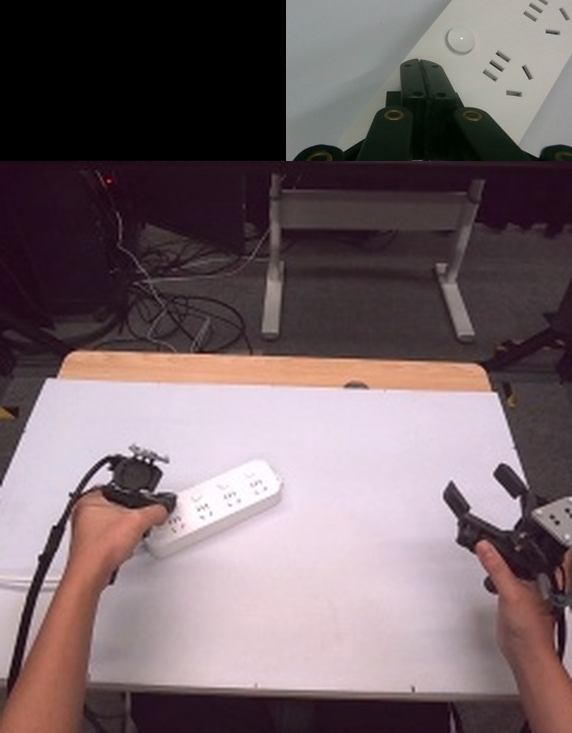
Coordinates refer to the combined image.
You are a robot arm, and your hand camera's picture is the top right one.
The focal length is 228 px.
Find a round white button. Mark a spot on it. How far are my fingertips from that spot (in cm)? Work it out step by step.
Where the fingertips would meet: at (422, 95), depth ≈ 11.2 cm
Round white button: at (462, 39), depth ≈ 12.1 cm
Ahead = object depth - fingertip depth = 12.1 - 11.2 = 0.9 cm
Right of the fingertips ≈ 2.2 cm
Down from the fingertips ≈ -3.0 cm
Straight-line distance = √(ahead² + right² + down²) = √(0.9² + 2.2² + (-3.0)²) = 3.8 cm
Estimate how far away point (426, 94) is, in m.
0.083
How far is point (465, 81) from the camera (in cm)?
11.6
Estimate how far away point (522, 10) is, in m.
0.128
